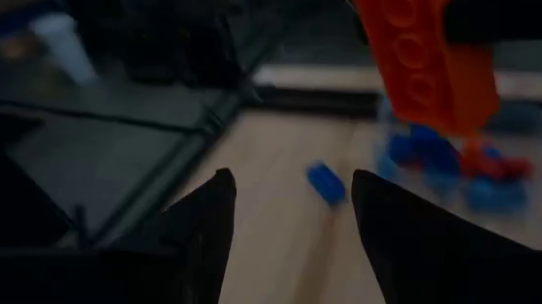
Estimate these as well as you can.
Input: Suppose a sound pulse were emitted from the camera. Which would it hit later, the blue block at pixel 324,181 or the orange studded block at pixel 436,75?
Output: the blue block
Input: Would shoving the orange studded block at pixel 436,75 rightward bring it closer to the middle of the picture?
Output: no
Input: Sweeping a ruler's edge top-to-bottom across the picture, which object does it meet first, the blue block at pixel 324,181 or the orange studded block at pixel 436,75?
Output: the orange studded block
Input: If this scene were split into depth-ordered layers for compositing, would the layer for the blue block at pixel 324,181 sit above the layer for the orange studded block at pixel 436,75?
Output: no
